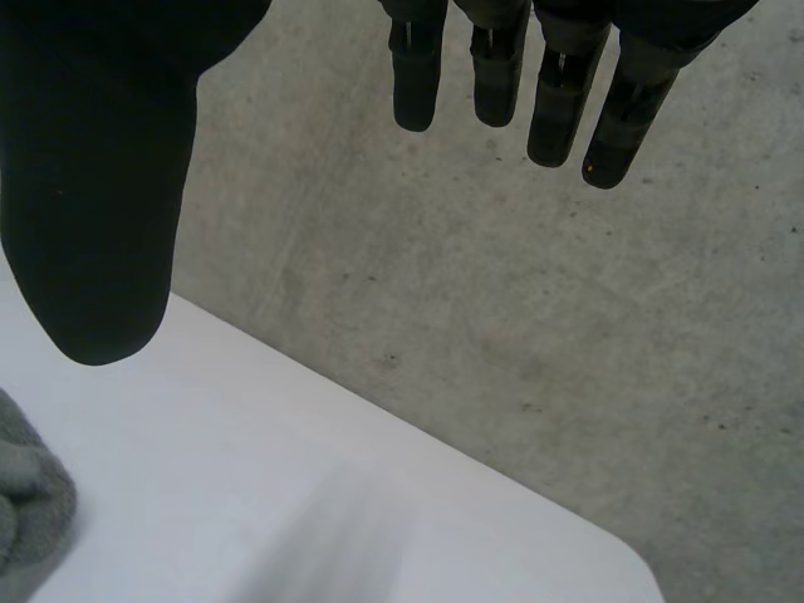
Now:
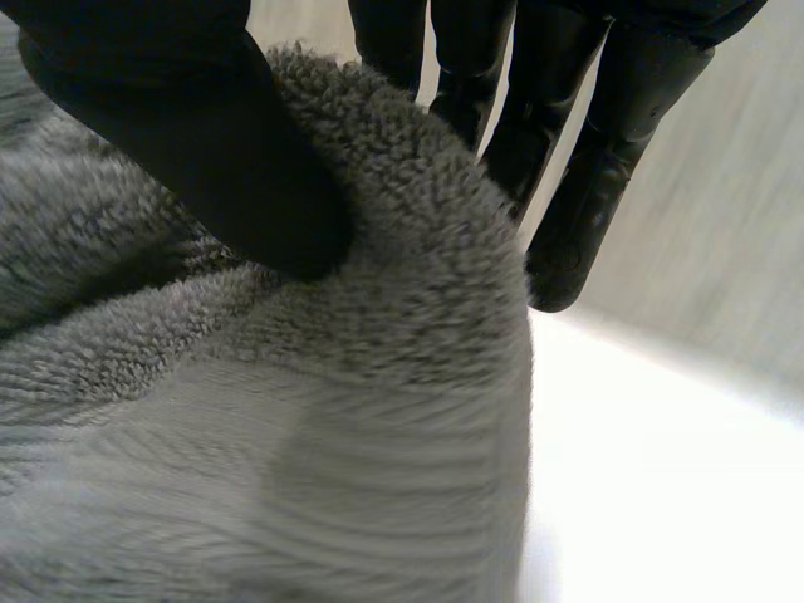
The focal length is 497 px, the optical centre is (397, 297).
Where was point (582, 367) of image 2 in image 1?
[289, 404]
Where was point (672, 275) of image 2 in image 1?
[371, 332]
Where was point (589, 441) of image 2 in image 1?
[265, 471]
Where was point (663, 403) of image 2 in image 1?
[342, 434]
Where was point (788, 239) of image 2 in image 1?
[442, 316]
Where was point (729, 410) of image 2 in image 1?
[392, 435]
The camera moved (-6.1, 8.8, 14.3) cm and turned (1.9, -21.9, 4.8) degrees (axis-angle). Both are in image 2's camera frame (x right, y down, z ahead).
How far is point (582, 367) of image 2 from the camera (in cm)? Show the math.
In image 1: (289, 404)
Lens distortion: small
Corrected for the turn = (289, 404) rotated by (-1.9, 21.9, -4.8) degrees = (491, 422)
Shift in x = 491 - 582 = -91 px
Pixels from centre = 491 - 397 = 94 px
Depth = (focal length × move right - pixels from centre × move ahead) / shift = (497 × (-6.1) - 94 × 14.3) / (-91) = (-3031.7 - 1344.2) / (-91) = -4375.9 / (-91) = 48.1 cm
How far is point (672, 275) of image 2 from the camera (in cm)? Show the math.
In image 1: (371, 332)
Lens distortion: small
Corrected for the turn = (371, 332) rotated by (-1.9, 21.9, -4.8) degrees = (571, 345)
Shift in x = 571 - 672 = -101 px
Pixels from centre = 571 - 397 = 174 px
Depth = (focal length × move right - pixels from centre × move ahead) / shift = (497 × (-6.1) - 174 × 14.3) / (-101) = (-3031.7 - 2488.2) / (-101) = -5519.9 / (-101) = 54.7 cm
